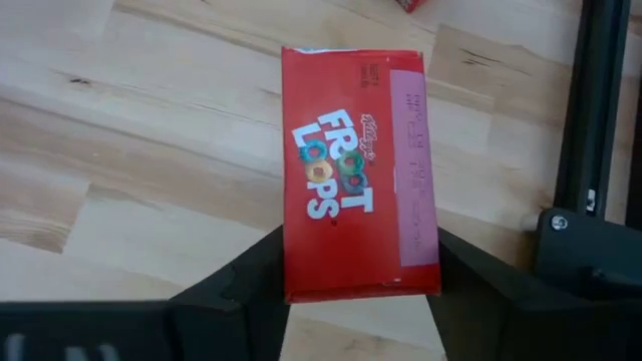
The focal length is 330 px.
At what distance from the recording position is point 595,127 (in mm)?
196

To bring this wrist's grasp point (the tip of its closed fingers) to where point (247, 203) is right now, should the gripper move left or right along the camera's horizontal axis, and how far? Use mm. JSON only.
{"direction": "left", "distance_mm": 52}

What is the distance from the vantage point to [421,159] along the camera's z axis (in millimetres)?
89

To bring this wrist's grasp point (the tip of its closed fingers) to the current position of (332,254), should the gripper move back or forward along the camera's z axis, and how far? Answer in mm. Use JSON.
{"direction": "back", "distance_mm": 25}

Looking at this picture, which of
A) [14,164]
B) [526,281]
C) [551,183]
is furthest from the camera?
[551,183]

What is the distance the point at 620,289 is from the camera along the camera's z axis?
176 mm

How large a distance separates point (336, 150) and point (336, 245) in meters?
0.025

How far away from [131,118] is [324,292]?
5.93 inches

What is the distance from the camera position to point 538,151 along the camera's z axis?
7.58 inches

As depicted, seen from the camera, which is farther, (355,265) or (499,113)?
(499,113)

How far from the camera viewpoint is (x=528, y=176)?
0.190 m

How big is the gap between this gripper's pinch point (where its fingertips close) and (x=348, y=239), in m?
0.025

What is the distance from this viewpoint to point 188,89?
177mm

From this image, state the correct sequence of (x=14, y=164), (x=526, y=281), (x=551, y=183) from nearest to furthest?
(x=526, y=281), (x=14, y=164), (x=551, y=183)

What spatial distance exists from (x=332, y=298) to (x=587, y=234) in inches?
6.86

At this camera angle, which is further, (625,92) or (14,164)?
(625,92)

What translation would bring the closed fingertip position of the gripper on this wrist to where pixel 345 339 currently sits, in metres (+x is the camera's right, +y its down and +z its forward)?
(0.000, 0.063, 0.059)

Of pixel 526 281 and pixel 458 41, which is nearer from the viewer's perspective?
pixel 526 281

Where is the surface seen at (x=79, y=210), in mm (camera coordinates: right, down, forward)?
(-126, 14, 164)

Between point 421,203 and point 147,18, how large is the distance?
18.5 cm

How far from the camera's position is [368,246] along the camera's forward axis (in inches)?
3.32

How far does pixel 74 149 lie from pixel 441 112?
0.665ft

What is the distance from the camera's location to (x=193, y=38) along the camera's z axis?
0.180 m

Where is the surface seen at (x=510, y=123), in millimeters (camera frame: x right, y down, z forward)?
(111, -36, 192)

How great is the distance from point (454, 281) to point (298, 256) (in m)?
0.039

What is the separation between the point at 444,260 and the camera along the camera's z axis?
8.3 centimetres

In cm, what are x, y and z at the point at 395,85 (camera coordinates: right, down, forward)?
(2.0, -2.8, 9.1)
